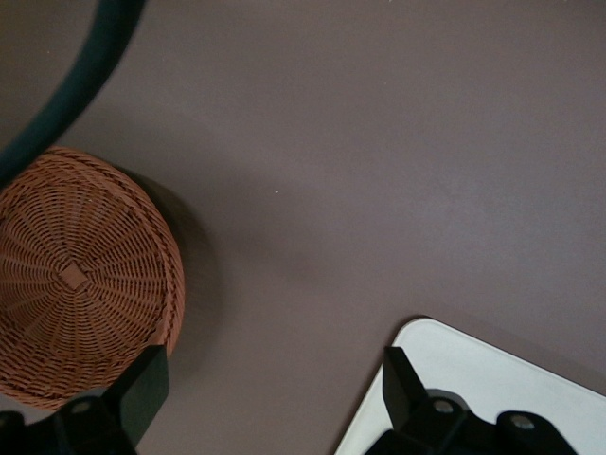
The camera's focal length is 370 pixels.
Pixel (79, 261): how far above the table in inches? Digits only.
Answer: 0.7
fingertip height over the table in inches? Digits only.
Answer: 10.4
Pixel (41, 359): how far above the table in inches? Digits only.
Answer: 0.7
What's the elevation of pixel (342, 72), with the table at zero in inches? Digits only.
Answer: 0.0
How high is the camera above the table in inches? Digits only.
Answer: 16.4
